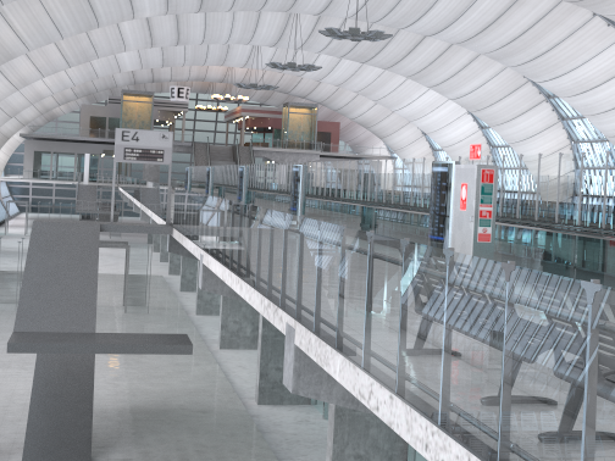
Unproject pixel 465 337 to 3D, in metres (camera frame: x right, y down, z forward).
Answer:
(0.89, 0.60, 6.04)

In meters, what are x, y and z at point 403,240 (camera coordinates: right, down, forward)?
(0.65, 0.07, 7.36)

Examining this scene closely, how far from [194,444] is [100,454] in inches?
90.1

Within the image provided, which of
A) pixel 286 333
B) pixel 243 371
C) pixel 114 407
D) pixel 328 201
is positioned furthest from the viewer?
pixel 243 371

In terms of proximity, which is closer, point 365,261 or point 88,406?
point 365,261

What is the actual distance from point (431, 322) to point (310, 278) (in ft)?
12.8

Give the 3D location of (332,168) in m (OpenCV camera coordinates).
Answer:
(0.93, -2.25, 39.58)

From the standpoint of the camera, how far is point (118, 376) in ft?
114

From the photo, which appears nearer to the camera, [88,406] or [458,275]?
[458,275]

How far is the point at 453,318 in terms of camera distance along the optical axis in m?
6.27

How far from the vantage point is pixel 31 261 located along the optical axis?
26681 mm

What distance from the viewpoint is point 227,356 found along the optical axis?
39.8m

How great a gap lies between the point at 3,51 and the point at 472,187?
5028cm

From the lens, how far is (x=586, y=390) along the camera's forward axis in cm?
451

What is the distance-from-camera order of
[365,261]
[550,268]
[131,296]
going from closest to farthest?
[365,261], [550,268], [131,296]

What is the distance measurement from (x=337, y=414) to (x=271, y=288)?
9498 mm

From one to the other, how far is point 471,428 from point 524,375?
2.66ft

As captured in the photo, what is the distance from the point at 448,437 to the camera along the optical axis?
631 centimetres

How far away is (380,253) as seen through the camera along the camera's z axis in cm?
796

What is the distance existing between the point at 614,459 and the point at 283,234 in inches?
318

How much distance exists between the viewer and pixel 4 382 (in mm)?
33081

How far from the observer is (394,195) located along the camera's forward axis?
31.0 meters

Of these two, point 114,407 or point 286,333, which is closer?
point 286,333
